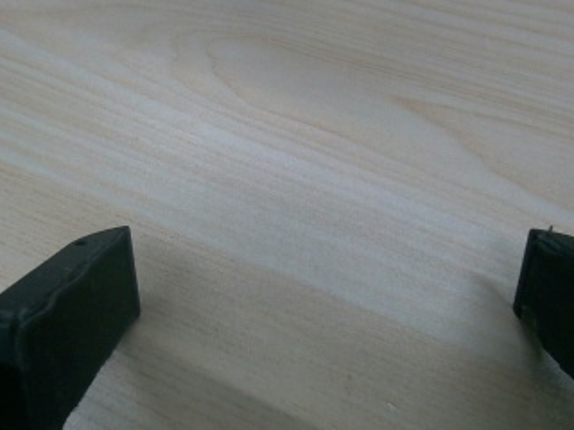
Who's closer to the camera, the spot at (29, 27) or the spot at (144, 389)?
spot at (144, 389)
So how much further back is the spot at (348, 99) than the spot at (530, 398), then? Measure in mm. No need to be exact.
41
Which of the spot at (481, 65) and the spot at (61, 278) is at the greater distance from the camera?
spot at (481, 65)
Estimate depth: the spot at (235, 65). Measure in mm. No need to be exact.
137
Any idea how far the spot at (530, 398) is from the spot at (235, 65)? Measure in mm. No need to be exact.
129
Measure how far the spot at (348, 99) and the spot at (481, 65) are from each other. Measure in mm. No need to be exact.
51
